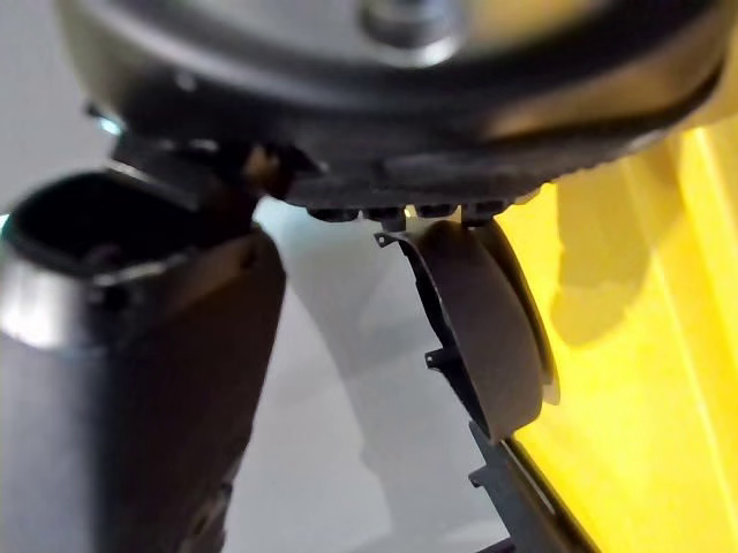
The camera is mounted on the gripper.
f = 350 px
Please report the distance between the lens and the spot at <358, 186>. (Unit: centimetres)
6.8 centimetres.
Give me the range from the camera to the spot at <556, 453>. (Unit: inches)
Depth: 8.3 inches.
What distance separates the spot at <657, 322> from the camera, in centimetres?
Its depth is about 9.9 centimetres.
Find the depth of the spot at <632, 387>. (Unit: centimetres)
It's roughly 12.2 centimetres from the lens.
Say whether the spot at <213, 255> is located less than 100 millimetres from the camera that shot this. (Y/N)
Y
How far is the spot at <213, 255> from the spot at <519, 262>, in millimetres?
It comes to 142 millimetres.
